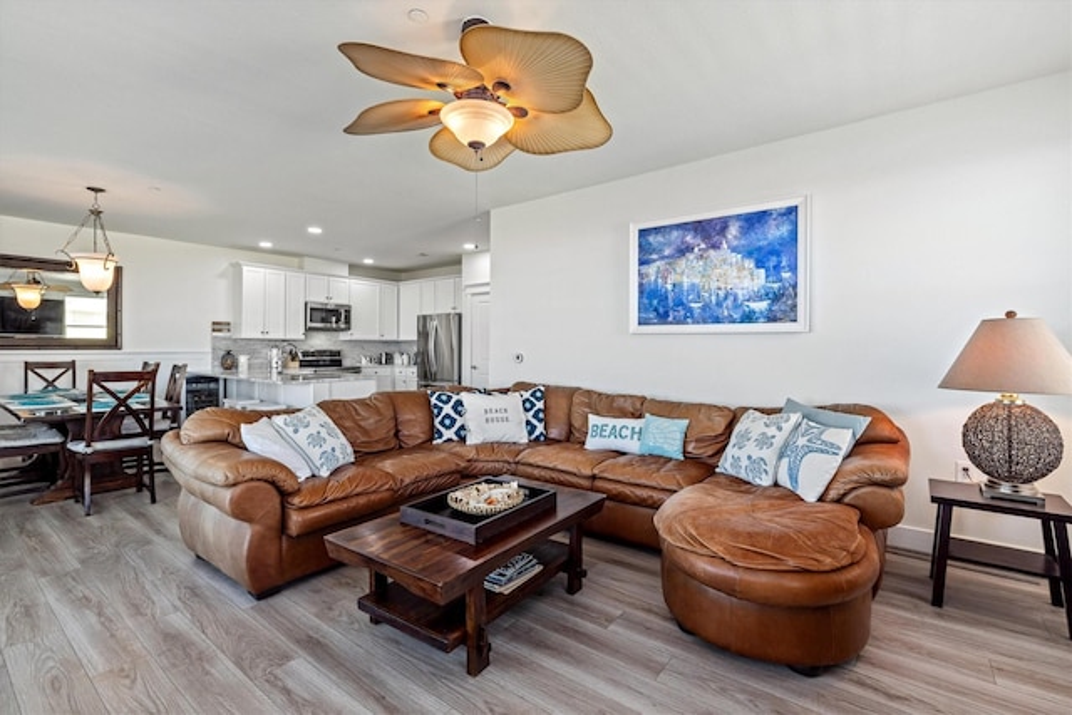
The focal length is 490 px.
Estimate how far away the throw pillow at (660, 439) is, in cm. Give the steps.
Endpoints: (640, 433), (685, 439)
Physical size ≈ 30.8 cm
Size in pixels = √((685 − 640)² + (439 − 433)²) = 45 px
Depth = focal length × physical size / size in pixels = 490 × 30.8 / 45 = 335.4 cm
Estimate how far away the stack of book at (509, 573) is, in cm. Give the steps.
Endpoints: (488, 590), (536, 558)
Physical size ≈ 26.4 cm
Size in pixels = √((536 − 488)² + (590 − 558)²) = 58 px
Depth = focal length × physical size / size in pixels = 490 × 26.4 / 58 = 223.0 cm
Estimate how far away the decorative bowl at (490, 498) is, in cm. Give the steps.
Endpoints: (447, 499), (524, 497)
Physical size ≈ 35.0 cm
Size in pixels = √((524 − 447)² + (499 − 497)²) = 77 px
Depth = focal length × physical size / size in pixels = 490 × 35.0 / 77 = 222.7 cm
